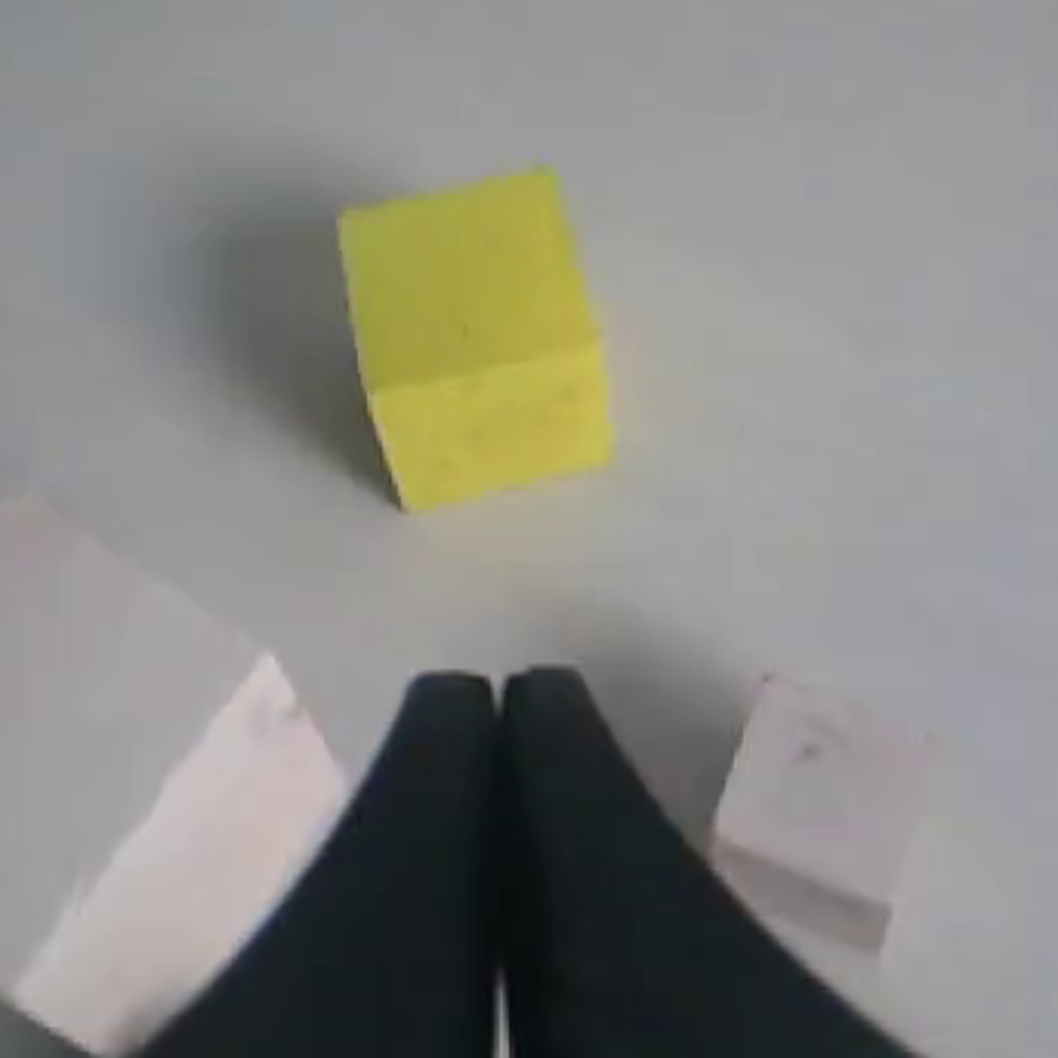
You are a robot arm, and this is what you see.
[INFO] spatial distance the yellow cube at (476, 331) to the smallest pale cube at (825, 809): 14 centimetres
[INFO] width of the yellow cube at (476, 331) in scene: 6 centimetres
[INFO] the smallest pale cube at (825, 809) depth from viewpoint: 33 centimetres
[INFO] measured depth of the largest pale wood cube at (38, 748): 31 centimetres
